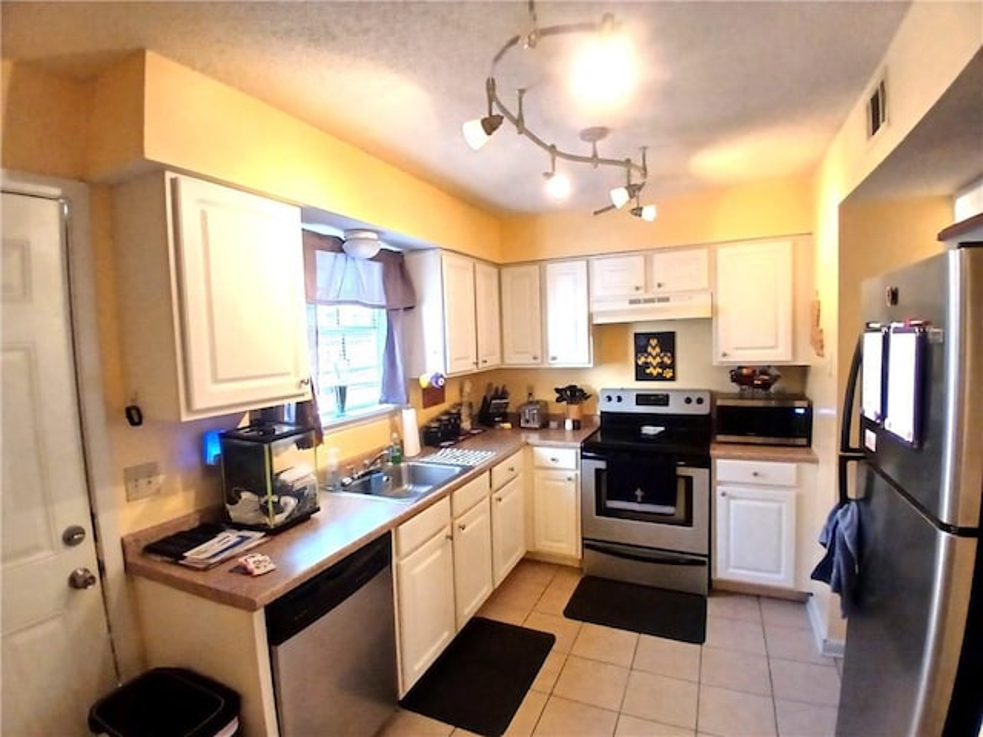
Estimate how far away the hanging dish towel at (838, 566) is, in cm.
157.5
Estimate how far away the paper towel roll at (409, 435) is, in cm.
295.5
